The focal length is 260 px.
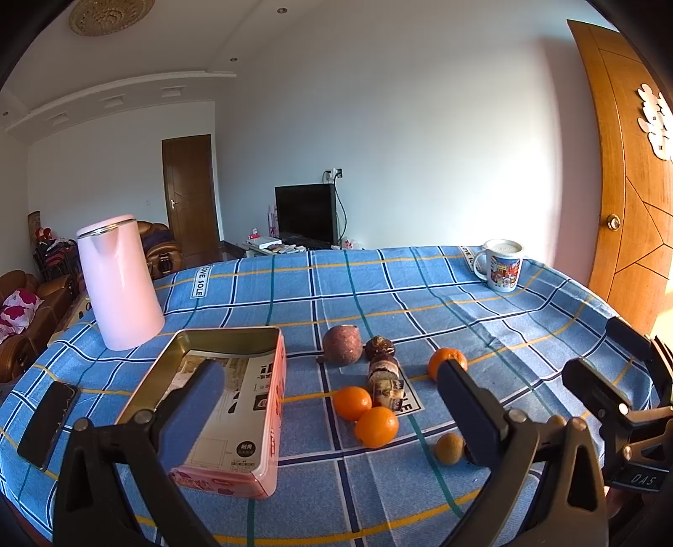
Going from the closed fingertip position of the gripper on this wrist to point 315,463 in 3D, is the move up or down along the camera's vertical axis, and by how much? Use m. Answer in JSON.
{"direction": "down", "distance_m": 0.116}

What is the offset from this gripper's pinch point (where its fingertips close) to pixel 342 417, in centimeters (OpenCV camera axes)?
(1.3, 8.9, 9.5)

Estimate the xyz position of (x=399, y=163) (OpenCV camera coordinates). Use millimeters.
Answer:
(423, -744, 1370)

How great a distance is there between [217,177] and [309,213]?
9.839ft

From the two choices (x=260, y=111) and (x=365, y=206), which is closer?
(x=365, y=206)

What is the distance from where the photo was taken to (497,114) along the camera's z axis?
82.2 cm

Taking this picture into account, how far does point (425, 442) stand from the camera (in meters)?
0.193

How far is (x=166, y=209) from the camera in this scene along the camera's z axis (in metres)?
3.448

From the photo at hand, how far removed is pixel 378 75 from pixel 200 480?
1892 mm

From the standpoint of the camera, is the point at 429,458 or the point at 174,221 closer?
the point at 429,458

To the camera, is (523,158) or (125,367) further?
(523,158)

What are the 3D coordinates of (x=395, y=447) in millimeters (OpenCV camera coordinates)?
(60, 143, 193)

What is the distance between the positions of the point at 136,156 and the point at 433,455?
4.614 meters

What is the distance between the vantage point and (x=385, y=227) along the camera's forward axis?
5.284 ft

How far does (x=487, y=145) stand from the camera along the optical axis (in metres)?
0.939

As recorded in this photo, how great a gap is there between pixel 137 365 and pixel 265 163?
2.709m

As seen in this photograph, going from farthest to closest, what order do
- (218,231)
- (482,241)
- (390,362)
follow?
(218,231), (482,241), (390,362)

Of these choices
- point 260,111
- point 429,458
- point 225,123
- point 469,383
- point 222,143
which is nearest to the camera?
point 469,383

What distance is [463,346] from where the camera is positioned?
318mm

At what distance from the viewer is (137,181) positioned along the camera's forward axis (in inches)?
115.71

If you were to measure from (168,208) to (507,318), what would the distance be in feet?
14.780

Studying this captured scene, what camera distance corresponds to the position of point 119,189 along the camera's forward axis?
2.750 meters

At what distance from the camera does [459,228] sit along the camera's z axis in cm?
122.5

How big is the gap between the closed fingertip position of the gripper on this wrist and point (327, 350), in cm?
17.1

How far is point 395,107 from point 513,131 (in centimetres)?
72.8

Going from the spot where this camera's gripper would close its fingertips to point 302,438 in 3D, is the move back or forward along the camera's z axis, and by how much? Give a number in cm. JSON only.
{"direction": "forward", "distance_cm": 8.0}

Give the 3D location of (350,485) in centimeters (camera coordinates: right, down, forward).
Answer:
(1.7, 15.8, 16.2)
